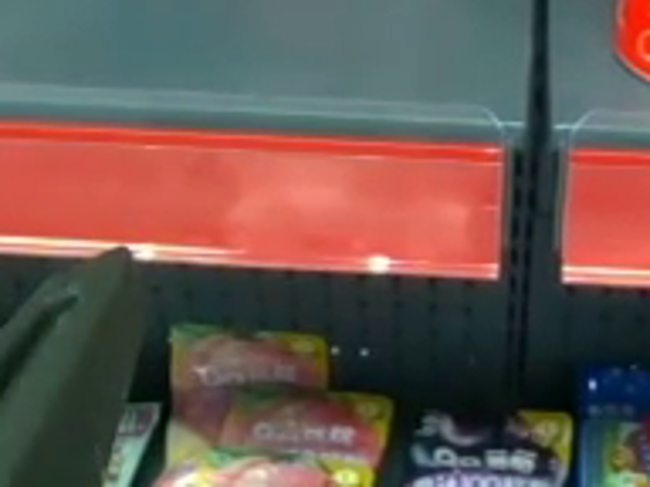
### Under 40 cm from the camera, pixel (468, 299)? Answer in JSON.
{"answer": false}

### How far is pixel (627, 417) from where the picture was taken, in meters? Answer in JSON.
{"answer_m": 0.710}

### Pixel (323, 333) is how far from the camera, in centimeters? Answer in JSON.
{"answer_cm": 78.0}

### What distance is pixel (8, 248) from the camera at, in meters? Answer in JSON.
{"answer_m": 0.363}

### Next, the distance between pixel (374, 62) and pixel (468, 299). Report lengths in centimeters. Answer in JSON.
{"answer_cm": 40.9}

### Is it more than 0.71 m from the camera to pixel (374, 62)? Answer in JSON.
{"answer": false}

